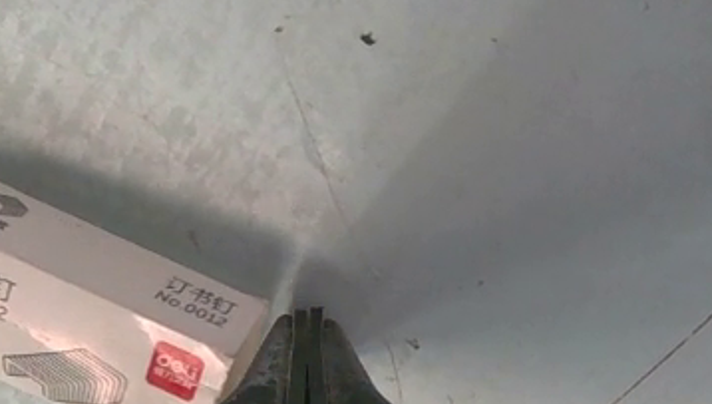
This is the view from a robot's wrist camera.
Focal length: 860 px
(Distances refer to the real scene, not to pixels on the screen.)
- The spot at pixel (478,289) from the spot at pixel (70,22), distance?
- 78 mm.
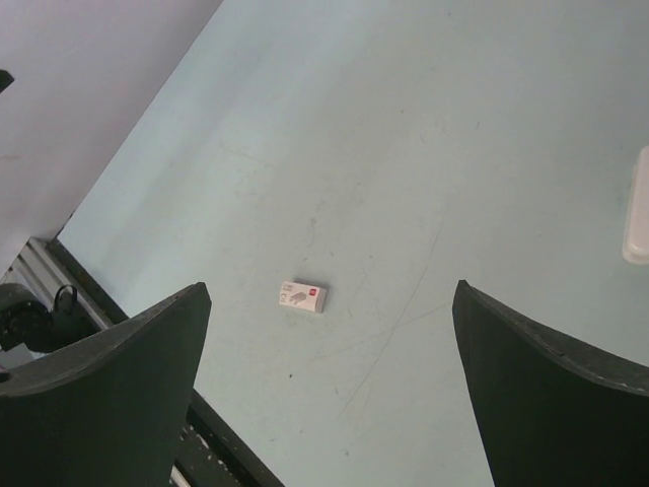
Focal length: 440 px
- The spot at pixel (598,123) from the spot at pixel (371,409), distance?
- 387 mm.
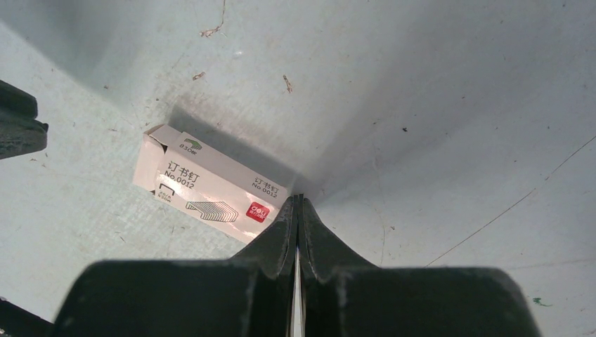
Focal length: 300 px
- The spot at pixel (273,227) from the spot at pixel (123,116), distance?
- 90 mm.
